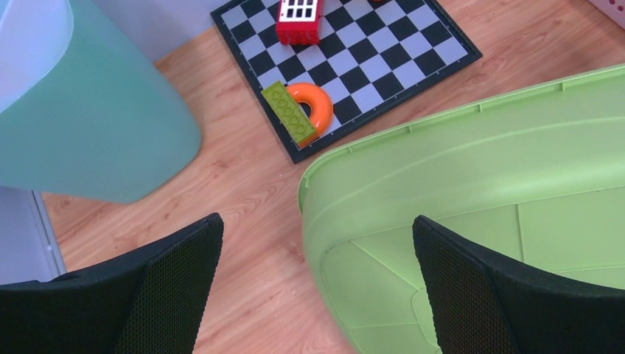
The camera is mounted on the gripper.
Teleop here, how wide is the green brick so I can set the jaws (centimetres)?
approx. 3.3cm

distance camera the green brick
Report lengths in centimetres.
approx. 44.9cm

